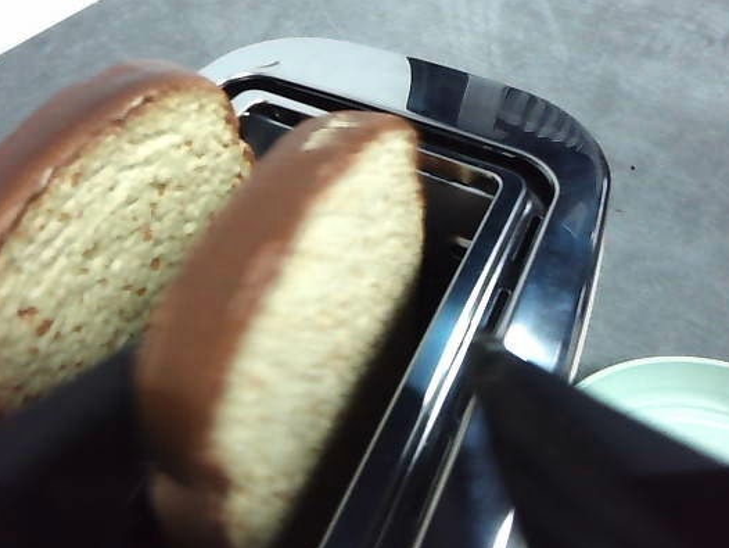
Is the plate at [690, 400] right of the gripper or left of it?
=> Right, that's it.
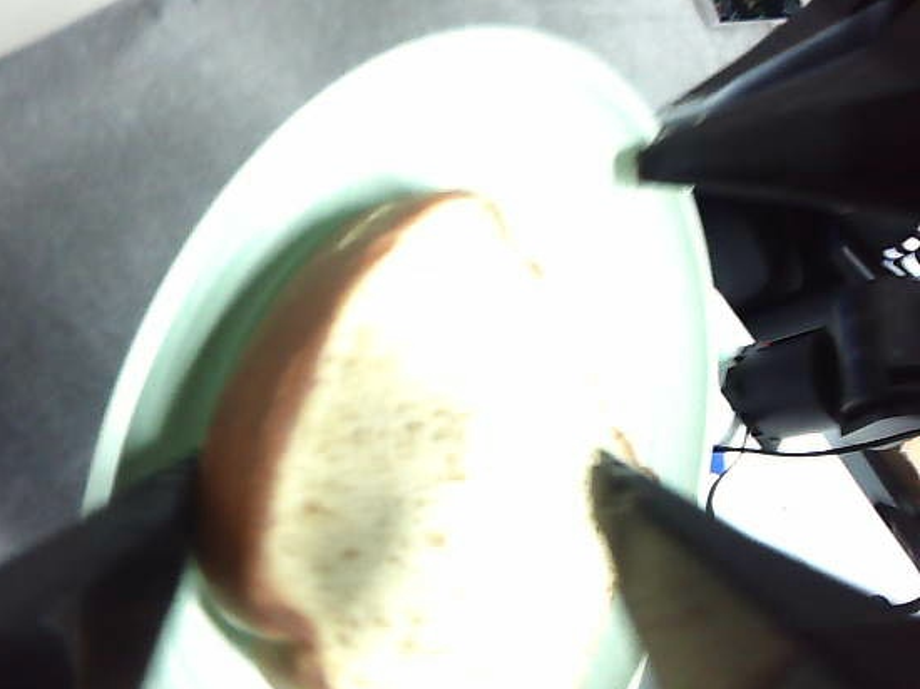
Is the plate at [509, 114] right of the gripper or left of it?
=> Right, that's it.
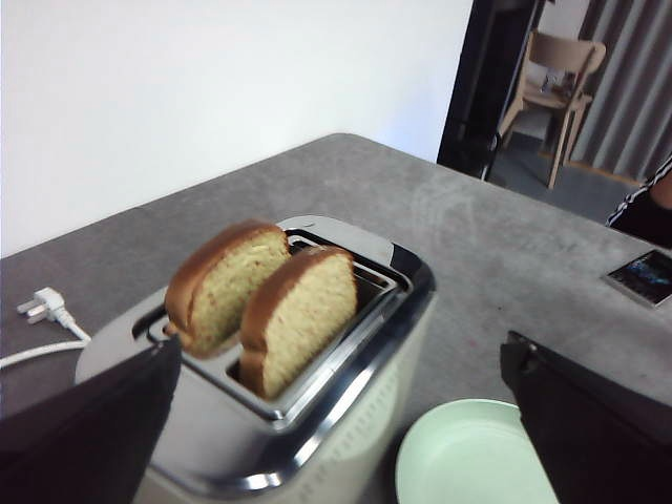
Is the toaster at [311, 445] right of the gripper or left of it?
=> Left, that's it.
